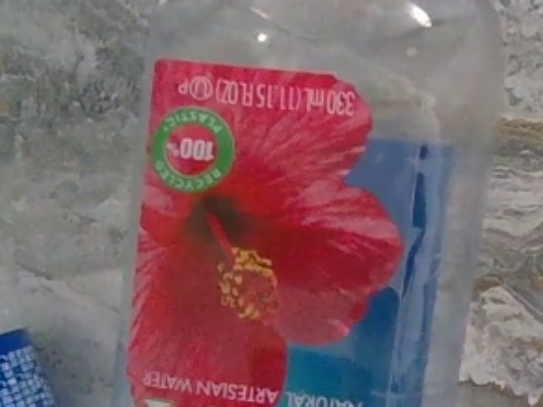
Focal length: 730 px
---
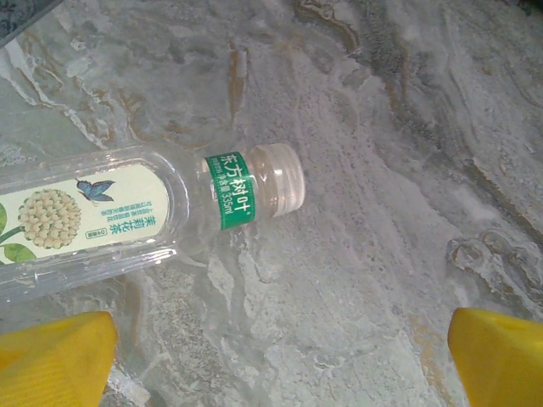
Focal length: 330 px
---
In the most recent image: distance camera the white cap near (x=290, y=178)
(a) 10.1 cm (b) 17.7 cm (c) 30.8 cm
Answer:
b
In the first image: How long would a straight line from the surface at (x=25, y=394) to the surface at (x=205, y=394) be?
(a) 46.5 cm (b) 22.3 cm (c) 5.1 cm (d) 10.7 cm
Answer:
c
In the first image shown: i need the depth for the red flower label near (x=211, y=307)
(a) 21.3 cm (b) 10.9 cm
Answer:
b
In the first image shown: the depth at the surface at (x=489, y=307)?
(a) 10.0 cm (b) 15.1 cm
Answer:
b
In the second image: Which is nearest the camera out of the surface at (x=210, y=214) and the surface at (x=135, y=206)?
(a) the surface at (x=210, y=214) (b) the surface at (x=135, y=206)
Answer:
b
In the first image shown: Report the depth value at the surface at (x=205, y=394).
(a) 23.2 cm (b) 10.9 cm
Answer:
b
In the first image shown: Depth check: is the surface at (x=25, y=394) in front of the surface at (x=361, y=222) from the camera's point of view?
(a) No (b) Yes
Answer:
a
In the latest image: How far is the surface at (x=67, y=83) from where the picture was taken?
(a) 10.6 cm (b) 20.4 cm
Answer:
b
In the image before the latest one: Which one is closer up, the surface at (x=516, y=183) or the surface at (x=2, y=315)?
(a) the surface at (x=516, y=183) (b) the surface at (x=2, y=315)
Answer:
a
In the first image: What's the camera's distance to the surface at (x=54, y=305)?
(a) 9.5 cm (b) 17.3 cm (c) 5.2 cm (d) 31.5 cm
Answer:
b
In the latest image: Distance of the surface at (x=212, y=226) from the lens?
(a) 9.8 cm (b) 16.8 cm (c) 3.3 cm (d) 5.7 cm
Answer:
b
